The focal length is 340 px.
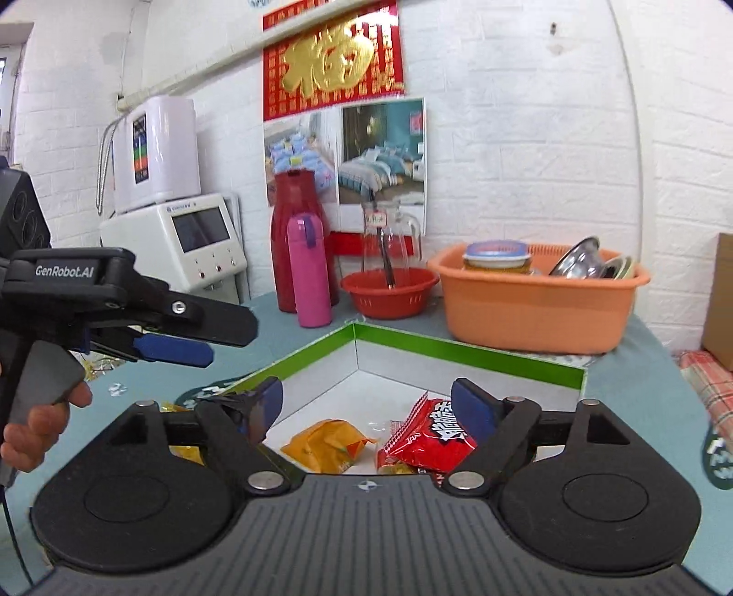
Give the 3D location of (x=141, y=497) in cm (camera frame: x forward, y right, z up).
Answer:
(4.1, -3.9, -3.4)

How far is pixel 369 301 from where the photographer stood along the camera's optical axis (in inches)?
23.24

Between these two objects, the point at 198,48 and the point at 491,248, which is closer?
the point at 491,248

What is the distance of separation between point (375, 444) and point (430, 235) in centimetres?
48.0

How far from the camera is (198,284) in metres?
0.716

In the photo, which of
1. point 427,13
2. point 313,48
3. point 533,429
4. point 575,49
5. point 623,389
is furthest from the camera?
point 313,48

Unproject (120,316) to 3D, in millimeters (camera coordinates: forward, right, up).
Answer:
(106, -97, -7)

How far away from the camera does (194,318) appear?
127mm

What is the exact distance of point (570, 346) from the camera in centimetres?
39.4

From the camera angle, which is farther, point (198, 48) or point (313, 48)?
point (198, 48)

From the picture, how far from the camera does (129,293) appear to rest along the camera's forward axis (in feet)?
0.337

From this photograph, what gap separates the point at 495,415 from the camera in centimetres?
9.7

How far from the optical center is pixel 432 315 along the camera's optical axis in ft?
1.982

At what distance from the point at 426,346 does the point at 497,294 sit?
126 millimetres

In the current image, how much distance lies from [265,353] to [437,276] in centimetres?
33.4

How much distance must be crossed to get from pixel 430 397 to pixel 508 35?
0.667 m

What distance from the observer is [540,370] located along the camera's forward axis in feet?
0.929

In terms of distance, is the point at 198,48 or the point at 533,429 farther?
the point at 198,48

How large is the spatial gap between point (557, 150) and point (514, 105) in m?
0.118

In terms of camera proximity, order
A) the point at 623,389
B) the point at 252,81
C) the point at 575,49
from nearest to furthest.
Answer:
the point at 623,389 < the point at 575,49 < the point at 252,81

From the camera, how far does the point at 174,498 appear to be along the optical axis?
0.143 feet

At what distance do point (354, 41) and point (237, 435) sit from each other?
2.568ft

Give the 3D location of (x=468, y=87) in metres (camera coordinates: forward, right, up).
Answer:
(0.551, 0.192, 0.408)
